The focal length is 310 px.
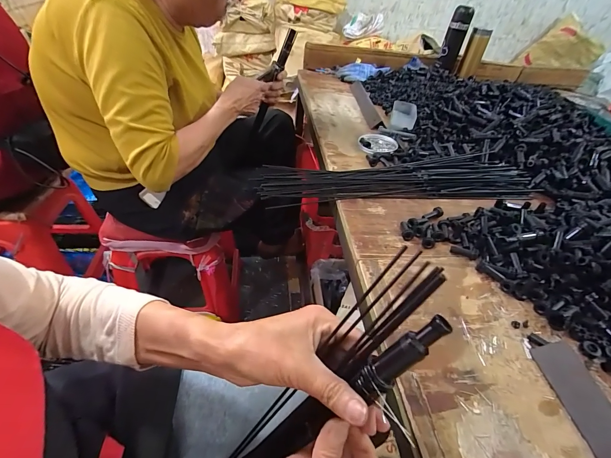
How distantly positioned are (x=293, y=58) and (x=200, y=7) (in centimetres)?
156.2

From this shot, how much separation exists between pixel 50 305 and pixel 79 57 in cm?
46.5

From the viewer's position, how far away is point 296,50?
1962mm

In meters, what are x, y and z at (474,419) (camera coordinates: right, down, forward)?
(0.167, 0.190, 0.307)

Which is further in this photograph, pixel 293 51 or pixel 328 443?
pixel 293 51

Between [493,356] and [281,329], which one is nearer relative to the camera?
[281,329]

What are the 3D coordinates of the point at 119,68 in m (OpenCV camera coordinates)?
(-0.315, -0.272, 0.523)

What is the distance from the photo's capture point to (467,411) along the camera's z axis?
0.312m

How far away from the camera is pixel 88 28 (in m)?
0.513

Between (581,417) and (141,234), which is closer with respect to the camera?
(581,417)

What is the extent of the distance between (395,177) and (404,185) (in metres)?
0.025

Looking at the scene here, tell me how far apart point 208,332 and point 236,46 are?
213.5 centimetres

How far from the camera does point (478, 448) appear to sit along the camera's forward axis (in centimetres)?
29.0

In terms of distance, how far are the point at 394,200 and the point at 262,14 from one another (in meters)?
1.848

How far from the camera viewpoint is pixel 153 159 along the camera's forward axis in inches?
23.01

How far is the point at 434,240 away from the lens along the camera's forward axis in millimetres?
488

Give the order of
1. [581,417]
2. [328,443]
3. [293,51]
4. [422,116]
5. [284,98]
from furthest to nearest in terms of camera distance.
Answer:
1. [293,51]
2. [284,98]
3. [422,116]
4. [581,417]
5. [328,443]

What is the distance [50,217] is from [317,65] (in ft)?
3.337

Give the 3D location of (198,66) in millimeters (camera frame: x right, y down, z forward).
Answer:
(-258, -392, 747)

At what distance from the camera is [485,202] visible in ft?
1.937

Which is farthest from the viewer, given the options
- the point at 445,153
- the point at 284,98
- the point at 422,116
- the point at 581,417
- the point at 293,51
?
the point at 293,51

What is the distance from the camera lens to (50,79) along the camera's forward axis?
23.29 inches

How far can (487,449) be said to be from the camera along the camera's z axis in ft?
0.951
